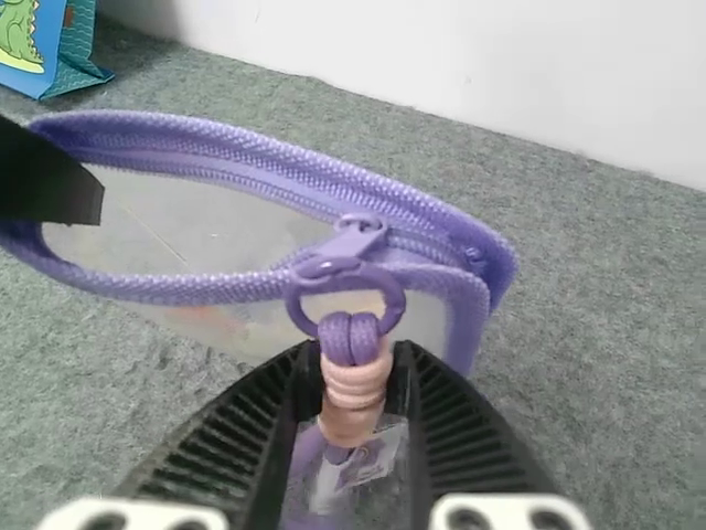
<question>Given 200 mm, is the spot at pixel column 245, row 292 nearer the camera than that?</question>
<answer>Yep</answer>
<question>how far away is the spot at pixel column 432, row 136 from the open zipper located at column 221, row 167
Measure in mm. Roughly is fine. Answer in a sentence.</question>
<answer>The spot at pixel column 432, row 136 lies at a distance from the open zipper located at column 221, row 167 of about 368 mm.</answer>
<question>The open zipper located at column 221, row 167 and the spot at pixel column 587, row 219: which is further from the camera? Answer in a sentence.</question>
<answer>From the camera's viewpoint, the farther of the open zipper located at column 221, row 167 and the spot at pixel column 587, row 219 is the spot at pixel column 587, row 219.</answer>
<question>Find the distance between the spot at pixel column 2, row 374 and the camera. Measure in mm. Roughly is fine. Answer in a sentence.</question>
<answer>The distance between the lens and the spot at pixel column 2, row 374 is 307 mm.</answer>
